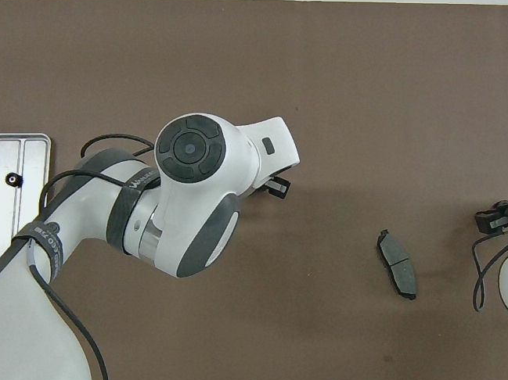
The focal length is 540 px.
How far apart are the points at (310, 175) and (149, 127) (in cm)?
28.1
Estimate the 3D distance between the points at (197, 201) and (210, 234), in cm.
4.4
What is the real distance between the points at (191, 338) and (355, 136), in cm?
42.4
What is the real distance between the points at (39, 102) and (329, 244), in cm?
53.9
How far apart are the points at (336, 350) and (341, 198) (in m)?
0.244
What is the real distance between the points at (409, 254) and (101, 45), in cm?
62.7
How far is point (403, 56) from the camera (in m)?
0.923
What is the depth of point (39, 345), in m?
0.416
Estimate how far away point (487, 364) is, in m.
0.851
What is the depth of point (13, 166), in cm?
88.6
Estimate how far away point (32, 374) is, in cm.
39.8
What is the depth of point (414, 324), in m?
0.854
